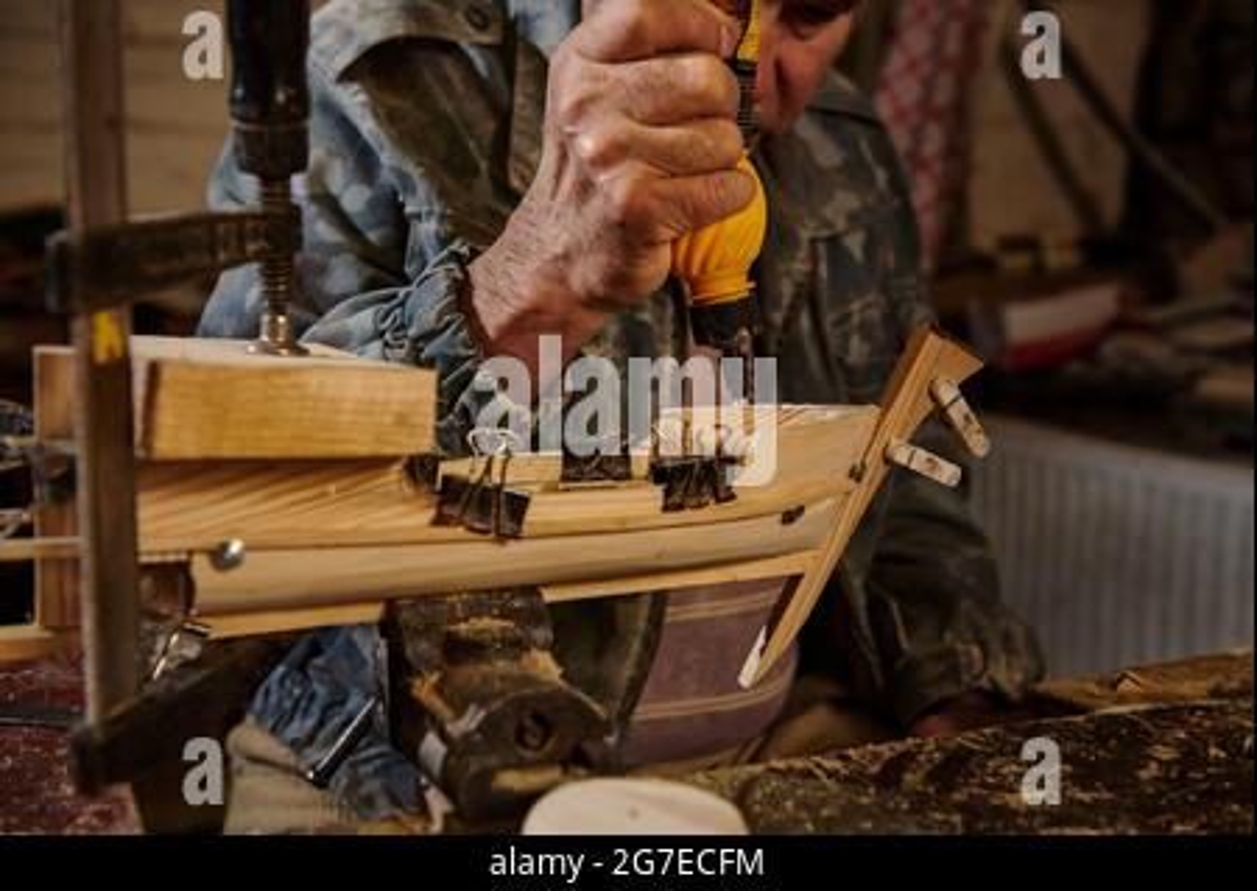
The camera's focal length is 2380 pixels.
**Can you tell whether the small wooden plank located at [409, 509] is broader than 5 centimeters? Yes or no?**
no

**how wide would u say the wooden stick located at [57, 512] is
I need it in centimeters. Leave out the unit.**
1.6

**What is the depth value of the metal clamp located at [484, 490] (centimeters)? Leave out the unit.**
107.9

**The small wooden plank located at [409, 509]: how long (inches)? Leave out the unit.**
12.4

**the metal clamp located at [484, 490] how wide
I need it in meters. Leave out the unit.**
0.040

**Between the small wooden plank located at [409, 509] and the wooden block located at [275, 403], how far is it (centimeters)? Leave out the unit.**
9.2

